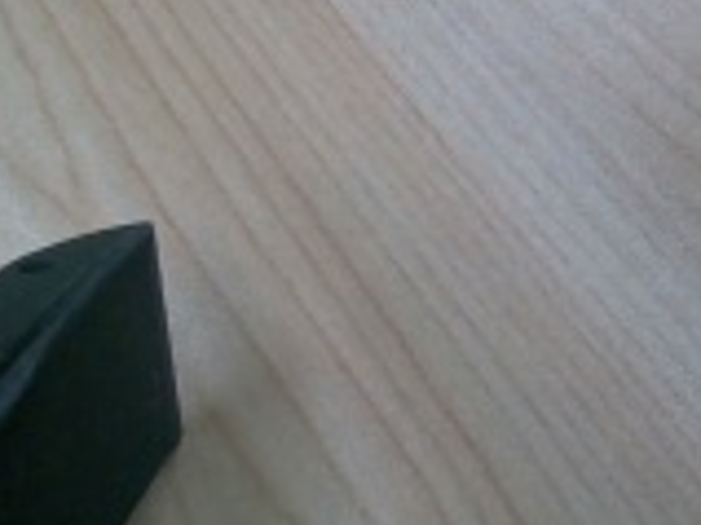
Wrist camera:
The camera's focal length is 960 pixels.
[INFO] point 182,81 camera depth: 16.3 centimetres
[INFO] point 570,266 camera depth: 13.6 centimetres
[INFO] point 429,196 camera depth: 14.5 centimetres
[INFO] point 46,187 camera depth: 16.1 centimetres
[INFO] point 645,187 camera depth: 13.7 centimetres
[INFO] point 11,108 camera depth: 16.8 centimetres
